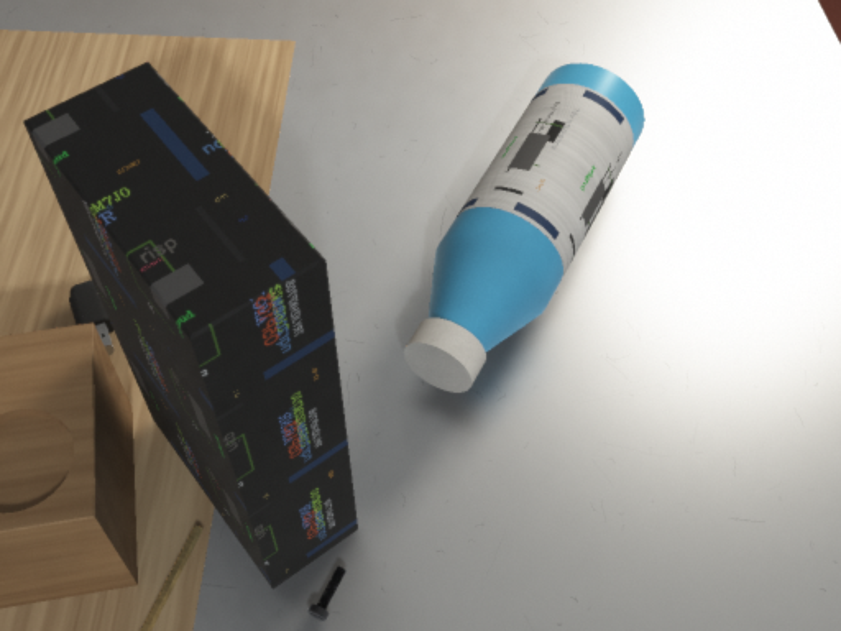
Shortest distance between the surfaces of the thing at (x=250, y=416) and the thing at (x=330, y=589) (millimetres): 8
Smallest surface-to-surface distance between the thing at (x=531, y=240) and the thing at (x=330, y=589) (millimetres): 82
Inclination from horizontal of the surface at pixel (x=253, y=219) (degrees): 0
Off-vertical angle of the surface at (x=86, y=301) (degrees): 89
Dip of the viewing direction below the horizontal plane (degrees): 56
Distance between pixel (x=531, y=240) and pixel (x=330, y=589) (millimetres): 155
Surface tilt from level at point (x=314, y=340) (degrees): 90
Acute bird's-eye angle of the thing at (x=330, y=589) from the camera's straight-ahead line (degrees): 25
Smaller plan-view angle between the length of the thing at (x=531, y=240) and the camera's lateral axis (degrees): 63
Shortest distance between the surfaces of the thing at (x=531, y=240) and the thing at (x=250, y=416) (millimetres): 52
